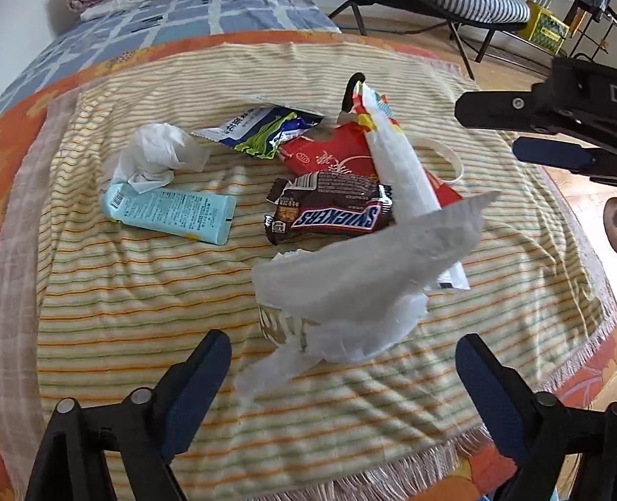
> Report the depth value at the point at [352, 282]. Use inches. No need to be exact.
3 inches
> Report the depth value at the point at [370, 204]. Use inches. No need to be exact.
7 inches
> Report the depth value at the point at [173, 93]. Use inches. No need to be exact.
11 inches
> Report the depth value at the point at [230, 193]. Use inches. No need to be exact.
8 inches
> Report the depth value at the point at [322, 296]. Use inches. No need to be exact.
4 inches
